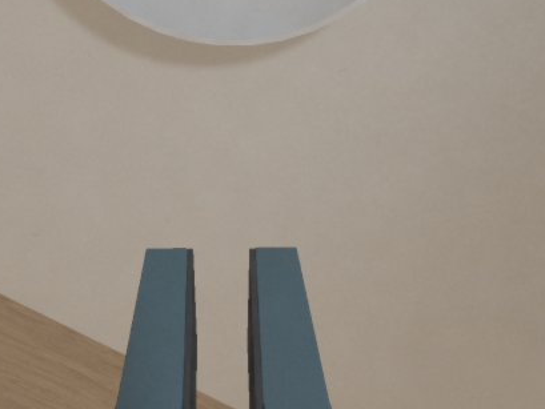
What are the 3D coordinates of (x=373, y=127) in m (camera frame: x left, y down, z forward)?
(-0.054, -0.041, 0.469)

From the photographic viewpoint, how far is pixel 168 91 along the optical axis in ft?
1.48

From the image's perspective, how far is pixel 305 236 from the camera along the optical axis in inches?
20.86

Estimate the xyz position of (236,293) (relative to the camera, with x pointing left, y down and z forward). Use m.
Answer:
(0.024, 0.058, 0.568)

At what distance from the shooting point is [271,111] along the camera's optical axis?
1.510 ft

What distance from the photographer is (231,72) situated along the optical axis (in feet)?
1.45

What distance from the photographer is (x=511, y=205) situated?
1.682 ft

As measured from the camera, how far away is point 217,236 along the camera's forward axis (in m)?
0.53

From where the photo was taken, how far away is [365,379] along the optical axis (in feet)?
2.09

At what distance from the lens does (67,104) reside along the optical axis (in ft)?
1.49

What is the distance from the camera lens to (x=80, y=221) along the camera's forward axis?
1.703ft
